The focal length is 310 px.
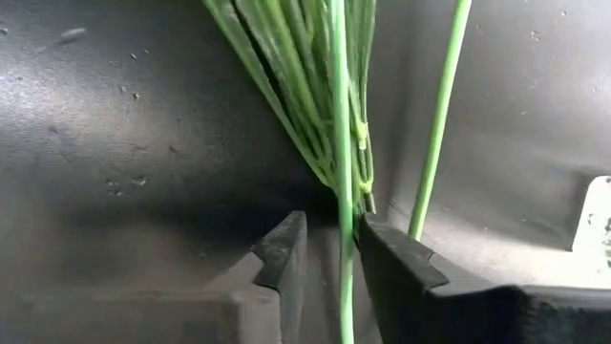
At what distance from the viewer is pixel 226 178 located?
9.4cm

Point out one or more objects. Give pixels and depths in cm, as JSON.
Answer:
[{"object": "bunched stems", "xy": [305, 96], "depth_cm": 8.9}]

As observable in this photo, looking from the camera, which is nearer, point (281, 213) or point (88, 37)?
point (88, 37)

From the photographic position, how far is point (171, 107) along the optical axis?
8.6cm

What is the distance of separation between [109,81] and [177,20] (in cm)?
2.4

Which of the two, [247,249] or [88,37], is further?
[247,249]

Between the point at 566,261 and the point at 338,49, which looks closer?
the point at 338,49

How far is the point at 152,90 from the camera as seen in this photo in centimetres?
8.4

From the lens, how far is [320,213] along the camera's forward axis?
0.333 ft

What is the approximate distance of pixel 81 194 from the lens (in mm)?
84

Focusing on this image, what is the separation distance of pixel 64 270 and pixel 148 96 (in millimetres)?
55

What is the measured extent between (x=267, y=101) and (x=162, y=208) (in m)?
0.044

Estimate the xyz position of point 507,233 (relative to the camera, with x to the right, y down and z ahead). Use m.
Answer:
(0.087, 0.026, 0.133)

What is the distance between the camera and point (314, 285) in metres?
0.107

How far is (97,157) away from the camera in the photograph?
0.083 meters

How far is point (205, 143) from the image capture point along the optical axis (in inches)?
3.56

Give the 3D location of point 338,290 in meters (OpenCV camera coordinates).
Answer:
(0.011, 0.041, 0.110)
